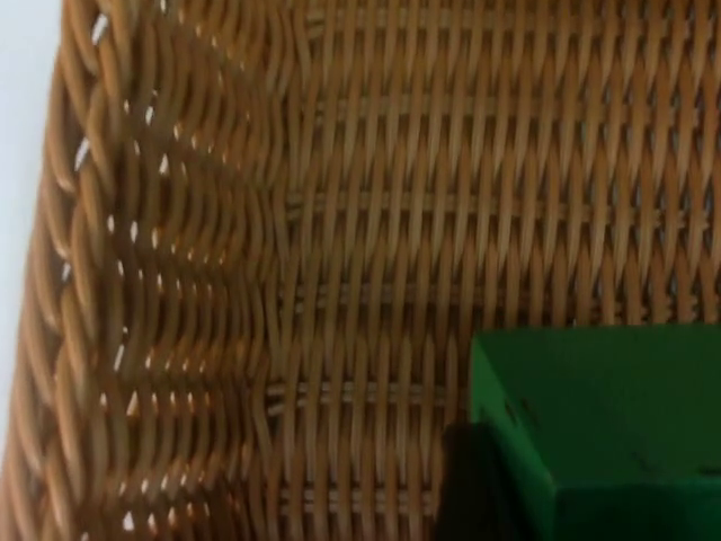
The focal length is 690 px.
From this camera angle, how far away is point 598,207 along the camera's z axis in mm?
166

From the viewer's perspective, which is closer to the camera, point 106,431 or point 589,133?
point 106,431

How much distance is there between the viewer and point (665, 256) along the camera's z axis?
16.3 cm

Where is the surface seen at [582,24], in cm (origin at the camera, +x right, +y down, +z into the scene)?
(5.4, -6.5, 17.4)

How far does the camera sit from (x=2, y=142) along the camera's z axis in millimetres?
192

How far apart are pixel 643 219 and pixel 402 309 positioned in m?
0.061

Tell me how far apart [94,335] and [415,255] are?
79 mm

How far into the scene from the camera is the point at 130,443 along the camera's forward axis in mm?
127

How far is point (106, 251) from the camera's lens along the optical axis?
0.121 m

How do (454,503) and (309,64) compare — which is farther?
(309,64)

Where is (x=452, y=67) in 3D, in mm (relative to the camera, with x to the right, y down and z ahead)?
(22, -55, 176)

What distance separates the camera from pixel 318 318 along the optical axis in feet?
0.552

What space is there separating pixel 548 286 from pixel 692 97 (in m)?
0.058

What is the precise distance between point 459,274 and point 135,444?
0.083 m

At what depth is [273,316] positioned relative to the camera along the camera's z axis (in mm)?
166

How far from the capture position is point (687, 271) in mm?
162

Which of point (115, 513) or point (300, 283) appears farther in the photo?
point (300, 283)
